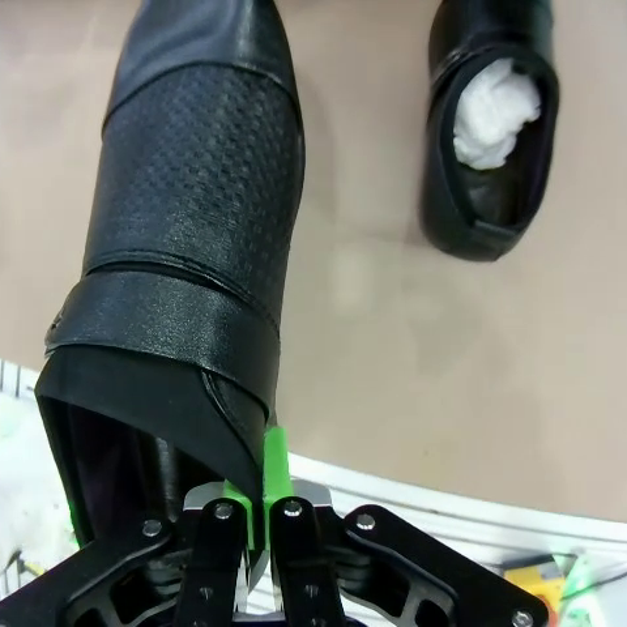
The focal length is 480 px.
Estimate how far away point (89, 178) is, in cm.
37.6
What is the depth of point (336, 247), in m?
0.344
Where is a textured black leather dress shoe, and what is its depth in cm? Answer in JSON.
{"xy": [154, 391], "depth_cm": 11.1}
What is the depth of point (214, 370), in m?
0.114
